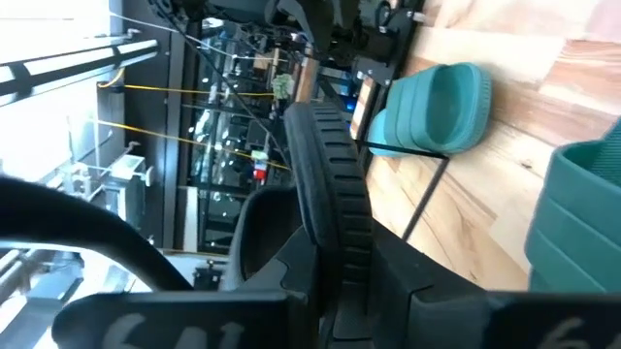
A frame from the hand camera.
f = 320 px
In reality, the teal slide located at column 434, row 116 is 0.096 metres wide.
